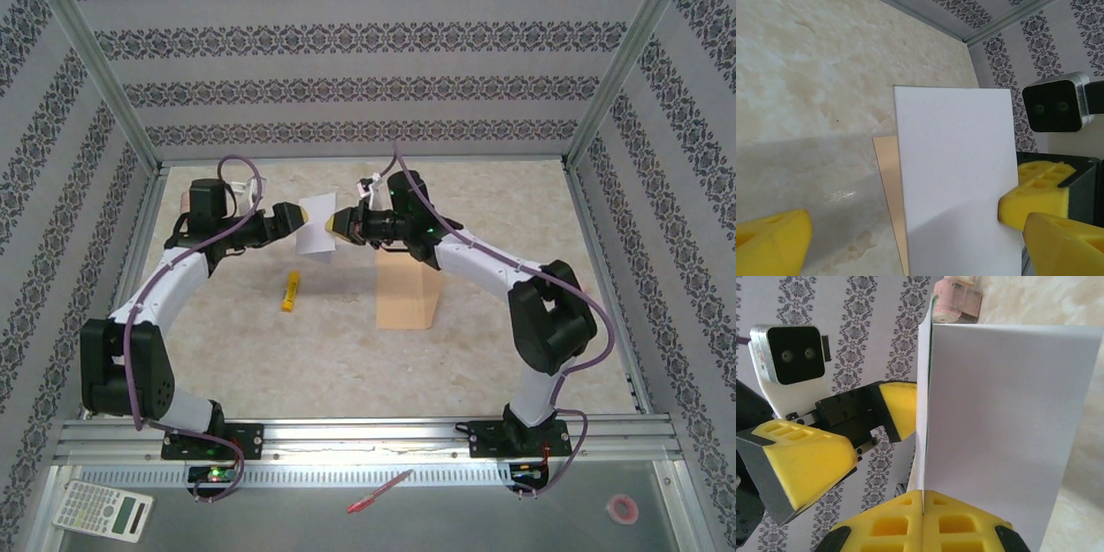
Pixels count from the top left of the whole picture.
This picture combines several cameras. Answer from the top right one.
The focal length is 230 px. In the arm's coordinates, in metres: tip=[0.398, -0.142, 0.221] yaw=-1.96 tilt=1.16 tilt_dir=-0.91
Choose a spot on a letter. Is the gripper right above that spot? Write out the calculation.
Letter: pixel (954, 172)
Going straight down, the gripper lands at: (901, 223)
Offset right in the picture ≈ 0.023 m
Offset up in the picture ≈ 0.027 m
Picture right, in the arm's axes = (cos(yaw), sin(yaw)) = (cos(-1.96), sin(-1.96)) = (-0.379, -0.925)
Picture up, in the arm's axes = (-sin(yaw), cos(yaw)) = (0.925, -0.379)
Move = offset right × picture right + offset up × picture up = 0.023 × (-0.379, -0.925) + 0.027 × (0.925, -0.379) = (0.016, -0.032) m
New position = tip + move = (0.398, -0.142) + (0.016, -0.032) = (0.414, -0.174) m
Distance to move = √(0.016² + (-0.032)²) = 0.036 m
Lined up (within 0.02 m)? 0.036 ≥ 0.02, so no
